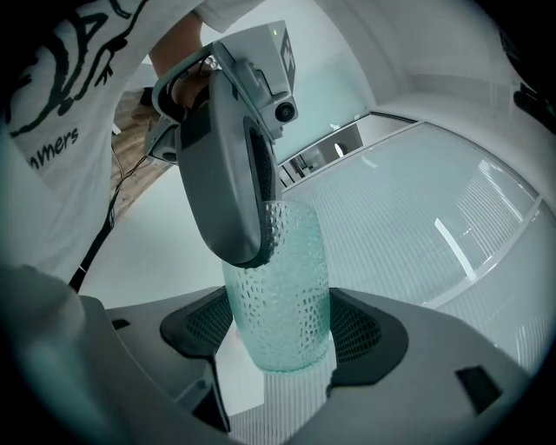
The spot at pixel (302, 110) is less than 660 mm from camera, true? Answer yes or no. no
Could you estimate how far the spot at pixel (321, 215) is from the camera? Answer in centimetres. 79.4 cm
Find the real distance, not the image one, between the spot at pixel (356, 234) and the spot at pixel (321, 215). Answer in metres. 0.259 m
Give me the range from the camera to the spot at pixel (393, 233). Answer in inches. 18.6 in
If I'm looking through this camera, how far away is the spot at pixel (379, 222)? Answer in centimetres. 54.1 cm
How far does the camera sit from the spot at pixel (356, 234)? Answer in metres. 0.583 m
